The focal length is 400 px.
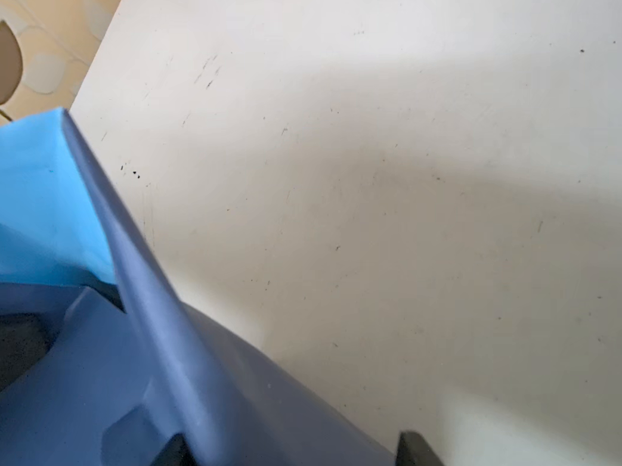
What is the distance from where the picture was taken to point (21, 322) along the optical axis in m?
0.143

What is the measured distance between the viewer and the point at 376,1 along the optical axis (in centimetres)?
29.3

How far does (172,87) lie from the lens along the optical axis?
0.420m

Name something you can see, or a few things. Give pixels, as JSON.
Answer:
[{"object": "paper", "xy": [58, 437]}]

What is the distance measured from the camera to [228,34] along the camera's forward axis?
393mm

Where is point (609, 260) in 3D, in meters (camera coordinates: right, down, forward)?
(0.123, 0.010, 0.170)

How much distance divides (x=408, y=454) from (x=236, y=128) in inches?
11.55

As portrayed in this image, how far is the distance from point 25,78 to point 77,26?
114 mm

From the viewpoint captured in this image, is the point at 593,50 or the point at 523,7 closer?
the point at 593,50

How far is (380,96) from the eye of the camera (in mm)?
263

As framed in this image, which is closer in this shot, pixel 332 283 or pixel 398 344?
pixel 398 344

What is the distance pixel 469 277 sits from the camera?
0.649 ft

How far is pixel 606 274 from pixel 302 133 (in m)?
0.195

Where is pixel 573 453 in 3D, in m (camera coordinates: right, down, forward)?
(0.100, 0.079, 0.158)

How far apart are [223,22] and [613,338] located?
1.315ft

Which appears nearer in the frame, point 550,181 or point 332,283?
point 550,181

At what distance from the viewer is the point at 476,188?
210mm

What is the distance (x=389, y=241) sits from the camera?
0.226m
